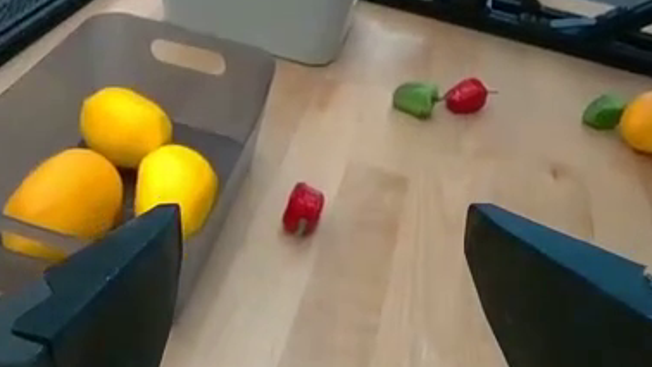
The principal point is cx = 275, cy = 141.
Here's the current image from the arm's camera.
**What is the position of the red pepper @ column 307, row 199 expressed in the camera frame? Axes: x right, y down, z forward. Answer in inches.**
[0.8, 1.4, 14.3]

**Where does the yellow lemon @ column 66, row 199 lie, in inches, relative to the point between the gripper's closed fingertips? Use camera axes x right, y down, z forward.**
[-4.9, 0.5, 7.6]

